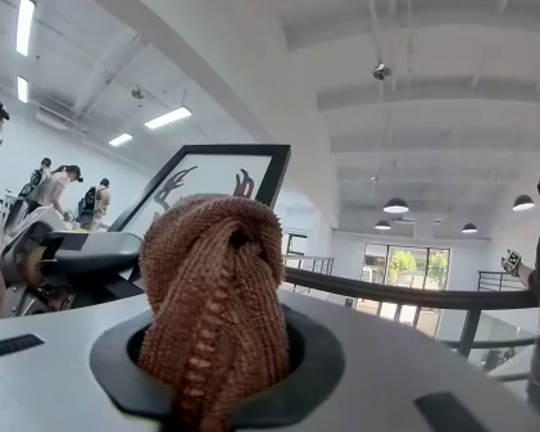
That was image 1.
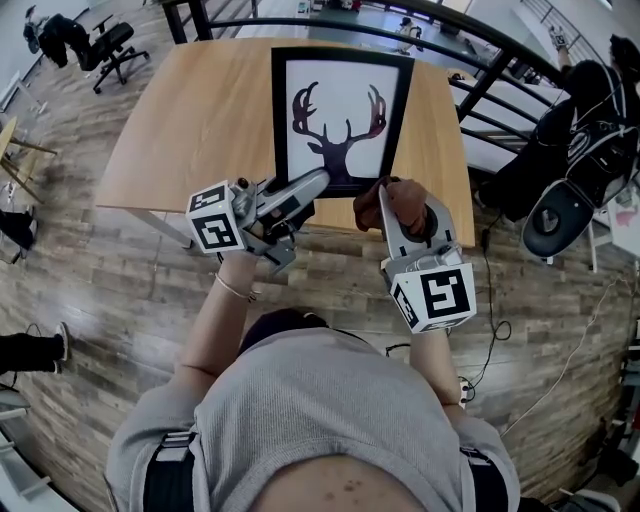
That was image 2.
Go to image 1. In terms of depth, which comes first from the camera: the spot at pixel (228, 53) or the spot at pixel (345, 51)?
the spot at pixel (228, 53)
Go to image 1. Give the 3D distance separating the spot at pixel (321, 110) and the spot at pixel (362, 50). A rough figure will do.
1.4 m
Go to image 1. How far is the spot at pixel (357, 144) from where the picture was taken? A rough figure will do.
4.5 m
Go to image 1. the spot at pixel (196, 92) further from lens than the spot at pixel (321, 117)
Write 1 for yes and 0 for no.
0
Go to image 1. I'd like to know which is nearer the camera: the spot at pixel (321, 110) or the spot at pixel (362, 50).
the spot at pixel (362, 50)
